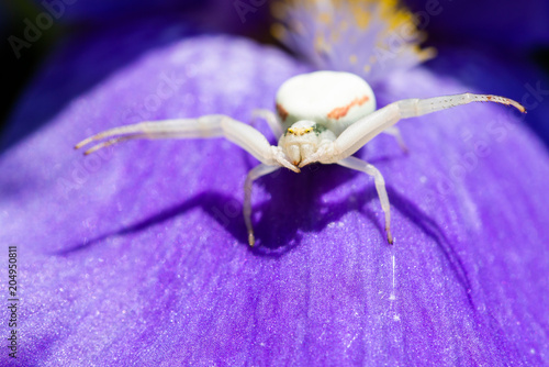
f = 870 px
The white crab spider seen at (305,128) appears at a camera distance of 4.9 centimeters.
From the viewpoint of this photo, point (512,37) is 6.7 centimeters away.
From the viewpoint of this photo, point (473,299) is 4.8 centimeters away.
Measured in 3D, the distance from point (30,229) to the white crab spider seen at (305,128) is 1.8 centimeters.
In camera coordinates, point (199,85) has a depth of 6.1 centimeters.
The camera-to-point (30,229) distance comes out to 5.2 centimeters.
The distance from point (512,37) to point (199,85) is 2.5 centimeters.
